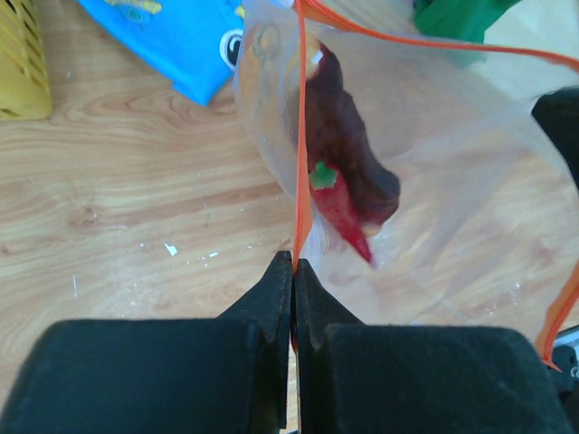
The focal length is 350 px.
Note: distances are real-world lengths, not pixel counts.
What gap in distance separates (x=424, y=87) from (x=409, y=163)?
9.6 cm

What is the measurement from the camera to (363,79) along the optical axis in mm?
406

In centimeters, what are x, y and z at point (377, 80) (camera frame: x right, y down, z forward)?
(9.6, -16.4, 41.0)

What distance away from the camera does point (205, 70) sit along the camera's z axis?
33.7 centimetres

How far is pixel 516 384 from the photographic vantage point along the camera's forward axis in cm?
3.1

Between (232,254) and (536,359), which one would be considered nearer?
(536,359)

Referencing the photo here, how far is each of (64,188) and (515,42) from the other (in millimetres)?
556

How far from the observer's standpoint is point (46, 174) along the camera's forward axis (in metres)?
0.328

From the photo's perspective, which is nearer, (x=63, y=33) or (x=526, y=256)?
(x=63, y=33)

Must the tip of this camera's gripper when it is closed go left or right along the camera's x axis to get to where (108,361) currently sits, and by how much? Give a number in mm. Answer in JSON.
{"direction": "left", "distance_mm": 16}

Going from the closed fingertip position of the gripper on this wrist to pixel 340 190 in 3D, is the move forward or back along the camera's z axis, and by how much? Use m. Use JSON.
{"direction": "forward", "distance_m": 0.106}

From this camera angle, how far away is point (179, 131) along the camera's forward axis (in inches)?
14.06

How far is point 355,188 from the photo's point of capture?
0.258m

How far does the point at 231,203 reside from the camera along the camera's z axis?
0.371m

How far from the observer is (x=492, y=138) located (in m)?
0.451

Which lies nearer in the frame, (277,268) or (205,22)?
(277,268)

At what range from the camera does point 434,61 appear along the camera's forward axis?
16.48 inches

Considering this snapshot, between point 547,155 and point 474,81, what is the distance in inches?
5.93

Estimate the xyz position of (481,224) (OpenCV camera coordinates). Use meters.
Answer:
(0.239, 0.006, 0.449)

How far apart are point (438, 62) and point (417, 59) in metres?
0.026

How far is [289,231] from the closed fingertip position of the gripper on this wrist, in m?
0.237

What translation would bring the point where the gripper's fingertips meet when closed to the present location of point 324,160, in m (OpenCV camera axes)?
(0.021, -0.060, 0.096)

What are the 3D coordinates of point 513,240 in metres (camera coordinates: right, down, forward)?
(0.288, 0.026, 0.462)

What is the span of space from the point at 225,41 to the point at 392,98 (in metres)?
0.199

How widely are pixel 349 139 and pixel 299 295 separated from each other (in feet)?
0.503

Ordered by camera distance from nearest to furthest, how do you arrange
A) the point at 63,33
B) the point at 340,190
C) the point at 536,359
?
the point at 536,359 < the point at 340,190 < the point at 63,33

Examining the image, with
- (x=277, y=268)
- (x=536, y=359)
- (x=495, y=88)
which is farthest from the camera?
(x=495, y=88)
